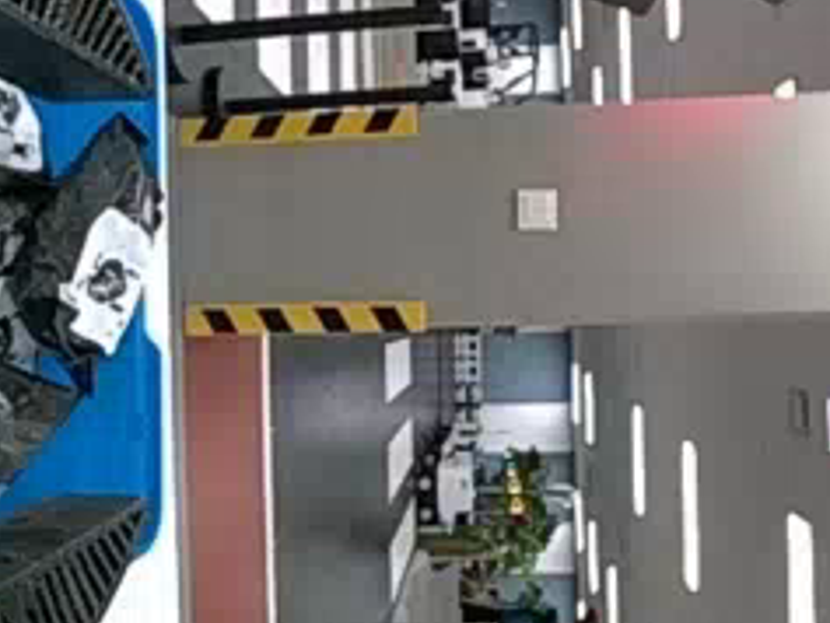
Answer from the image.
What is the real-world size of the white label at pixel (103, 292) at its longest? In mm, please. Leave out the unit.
67
